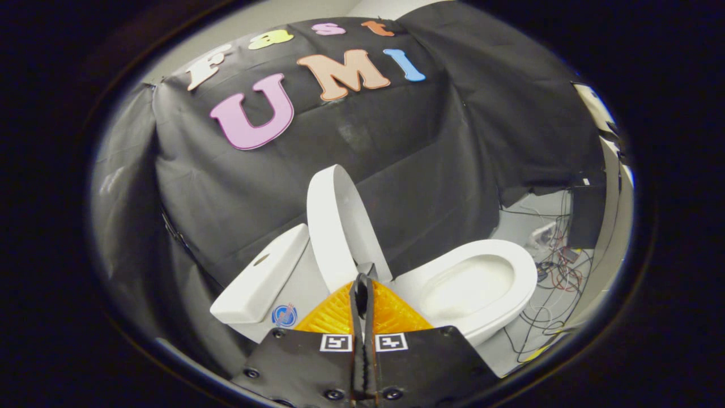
Which one's further back, point column 457, row 174 or the round blue sticker at column 284, row 315? Reply in plain English.
Point column 457, row 174 is the farther one.
Depth reading at point column 299, row 271? No need to be exact. Reply in plain English.
That's 11 inches.
How far do you reckon the round blue sticker at column 284, row 315 is from point column 520, row 243? No need to be exact. Reply in plain English.
About 43 inches.
Point column 429, row 257 to point column 502, row 187, how far? No need to be exact. Reply in plain English.
I'd say 34 inches.
